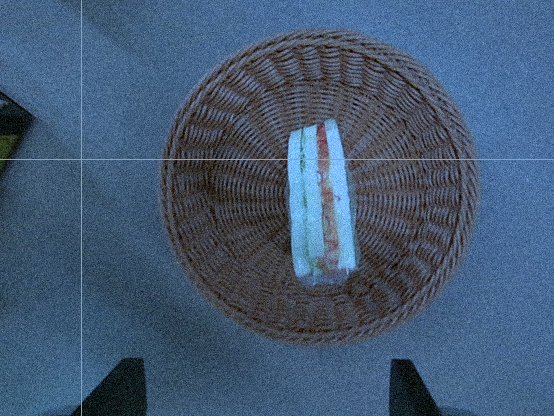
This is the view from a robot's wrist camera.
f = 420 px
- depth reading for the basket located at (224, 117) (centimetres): 41
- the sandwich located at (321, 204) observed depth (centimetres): 34
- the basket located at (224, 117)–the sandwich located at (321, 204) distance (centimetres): 14
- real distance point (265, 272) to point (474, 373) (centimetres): 26
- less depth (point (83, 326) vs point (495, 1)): point (495, 1)
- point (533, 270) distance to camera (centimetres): 42
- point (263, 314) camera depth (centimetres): 42
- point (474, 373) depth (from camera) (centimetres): 45
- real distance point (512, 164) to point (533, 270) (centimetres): 12
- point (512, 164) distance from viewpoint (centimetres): 40
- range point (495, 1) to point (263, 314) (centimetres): 37
